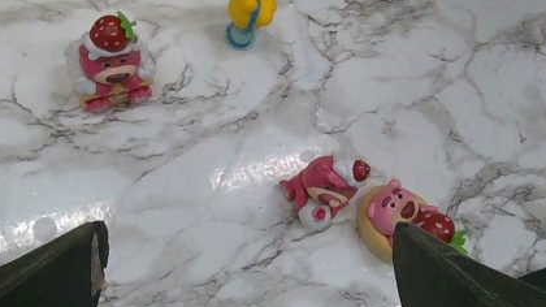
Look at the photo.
- Tool tip moves 27 cm along its heading. Still short of the pink bear located at (112, 63) afterwards? True or false?
= False.
- If you want to line up with the pink bear located at (112, 63), is it a left or a right move?
= left
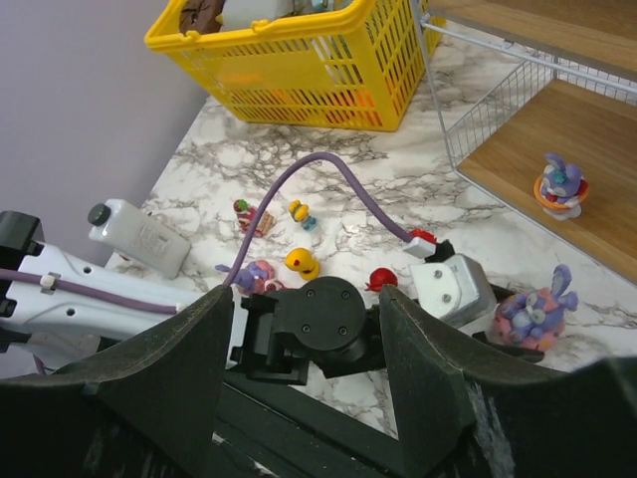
- Tool tip moves 20 cm along its heading. Still short of the small duck located at (302, 212) afterwards? True or false?
= True.
- If you want to line up with the yellow duck located at (302, 263), is it a left or a right move?
= left
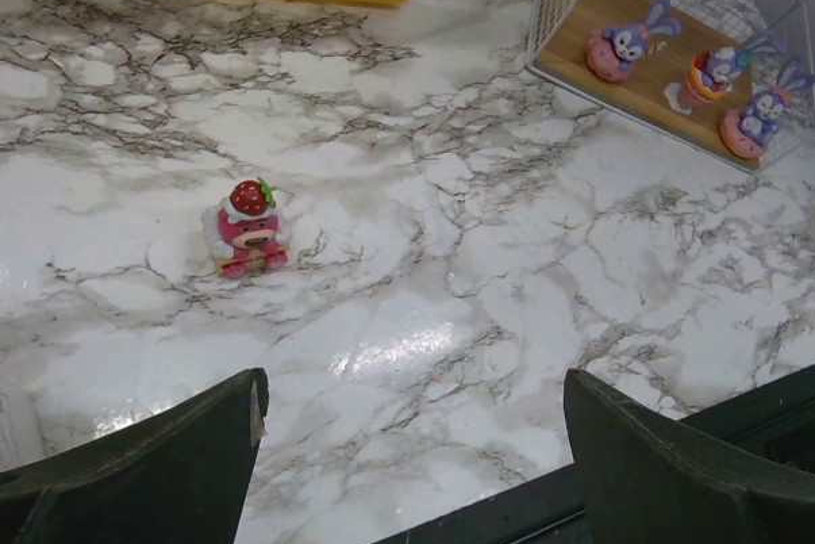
- Tool tip moves 30 cm along its heading. Still short of the lone bear located at (246, 229) afterwards? True or false?
= False.
- If you want to line up with the lone bear located at (246, 229), is it a left or a right move?
= left
